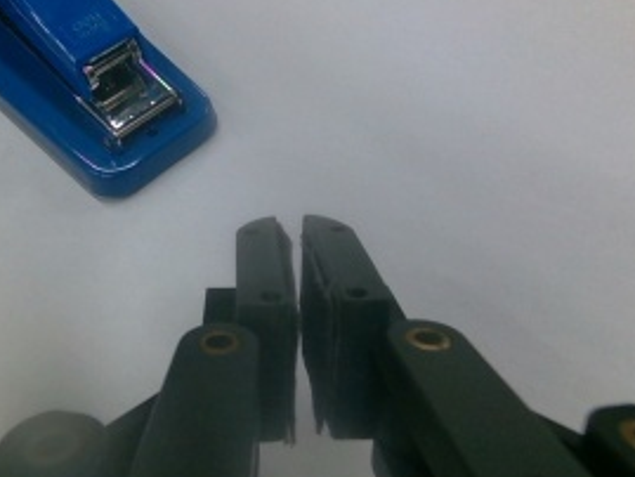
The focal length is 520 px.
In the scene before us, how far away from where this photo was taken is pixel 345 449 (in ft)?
0.425

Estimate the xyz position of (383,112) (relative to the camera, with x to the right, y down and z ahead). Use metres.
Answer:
(0.022, -0.044, 0.184)

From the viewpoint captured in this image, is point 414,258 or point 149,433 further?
point 414,258

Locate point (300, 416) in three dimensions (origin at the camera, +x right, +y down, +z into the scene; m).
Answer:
(-0.004, 0.044, 0.127)

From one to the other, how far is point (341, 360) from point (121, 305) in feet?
0.260

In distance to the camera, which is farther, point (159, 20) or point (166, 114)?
point (159, 20)

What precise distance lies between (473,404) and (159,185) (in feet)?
0.393

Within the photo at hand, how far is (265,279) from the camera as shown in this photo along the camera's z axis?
0.286 feet

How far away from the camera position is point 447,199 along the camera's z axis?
16.9 cm

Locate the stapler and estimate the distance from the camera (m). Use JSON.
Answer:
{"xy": [62, 57], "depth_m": 0.137}

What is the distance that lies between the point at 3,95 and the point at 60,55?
0.116 ft

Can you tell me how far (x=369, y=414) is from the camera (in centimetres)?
8.6

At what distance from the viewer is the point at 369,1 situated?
0.213m

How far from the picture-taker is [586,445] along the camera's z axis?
70mm

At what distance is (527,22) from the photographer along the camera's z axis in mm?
217

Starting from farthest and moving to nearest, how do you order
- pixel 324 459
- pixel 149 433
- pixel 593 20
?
pixel 593 20, pixel 324 459, pixel 149 433

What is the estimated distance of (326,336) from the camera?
3.42 inches
